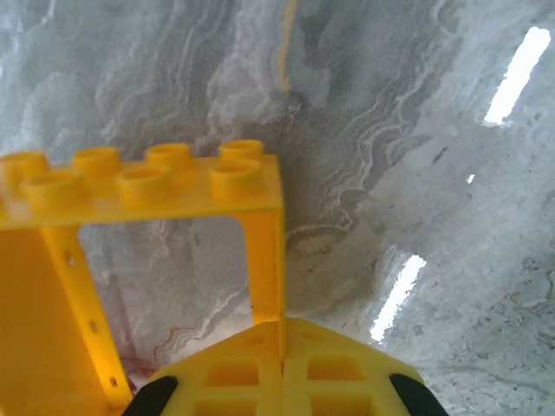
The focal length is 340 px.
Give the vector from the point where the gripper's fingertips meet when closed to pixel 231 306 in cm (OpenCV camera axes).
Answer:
(-1.6, -0.5, 1.3)

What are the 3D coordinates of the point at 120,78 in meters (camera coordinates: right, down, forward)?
(-0.039, -0.033, 0.084)

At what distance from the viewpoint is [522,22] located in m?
0.063

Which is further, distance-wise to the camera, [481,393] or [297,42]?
[481,393]

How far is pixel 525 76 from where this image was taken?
0.216ft

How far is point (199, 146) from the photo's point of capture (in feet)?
0.285

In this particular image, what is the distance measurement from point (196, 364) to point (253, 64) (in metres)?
0.065

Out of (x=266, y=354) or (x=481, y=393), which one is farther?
(x=481, y=393)

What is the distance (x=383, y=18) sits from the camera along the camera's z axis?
0.067 metres

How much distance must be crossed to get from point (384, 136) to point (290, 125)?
0.022 metres

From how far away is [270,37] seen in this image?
0.073 metres

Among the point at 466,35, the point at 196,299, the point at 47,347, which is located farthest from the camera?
the point at 196,299

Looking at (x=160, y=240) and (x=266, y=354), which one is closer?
(x=266, y=354)

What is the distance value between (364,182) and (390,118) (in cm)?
1.6

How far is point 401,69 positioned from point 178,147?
0.165 feet

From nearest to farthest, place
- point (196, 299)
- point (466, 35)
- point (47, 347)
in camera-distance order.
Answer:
point (466, 35) < point (47, 347) < point (196, 299)

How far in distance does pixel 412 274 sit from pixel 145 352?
0.326 ft

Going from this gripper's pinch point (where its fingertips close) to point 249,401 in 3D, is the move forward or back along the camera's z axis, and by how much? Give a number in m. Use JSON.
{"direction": "back", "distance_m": 0.036}

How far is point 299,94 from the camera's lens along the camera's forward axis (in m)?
0.076

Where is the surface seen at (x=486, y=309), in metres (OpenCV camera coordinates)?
(0.055, 0.027, 0.088)

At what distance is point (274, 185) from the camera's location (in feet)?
0.204

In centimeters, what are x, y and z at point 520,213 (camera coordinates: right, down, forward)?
(5.5, 0.1, 7.6)

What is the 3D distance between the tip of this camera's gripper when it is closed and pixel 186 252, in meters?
0.037

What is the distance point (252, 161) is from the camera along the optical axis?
0.063 m

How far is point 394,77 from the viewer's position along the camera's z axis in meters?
0.071

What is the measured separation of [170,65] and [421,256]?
0.255 feet

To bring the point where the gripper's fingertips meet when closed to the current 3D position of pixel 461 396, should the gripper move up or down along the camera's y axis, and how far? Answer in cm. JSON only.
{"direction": "down", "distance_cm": 2.2}
